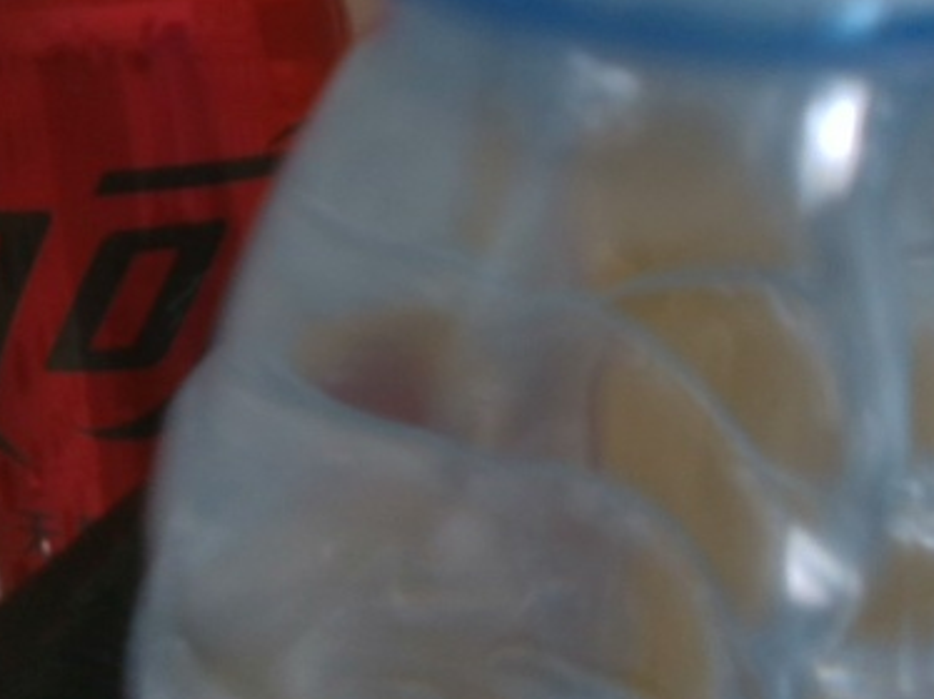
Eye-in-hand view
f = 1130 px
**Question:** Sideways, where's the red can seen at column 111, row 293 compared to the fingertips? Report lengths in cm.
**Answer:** left: 5.9

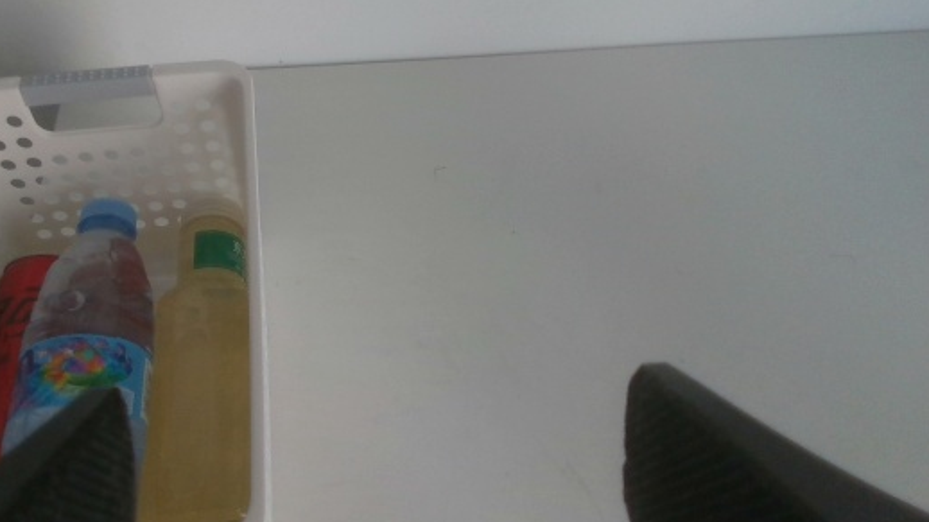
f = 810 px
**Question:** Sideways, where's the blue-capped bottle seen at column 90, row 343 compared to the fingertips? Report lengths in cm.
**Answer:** left: 13.1

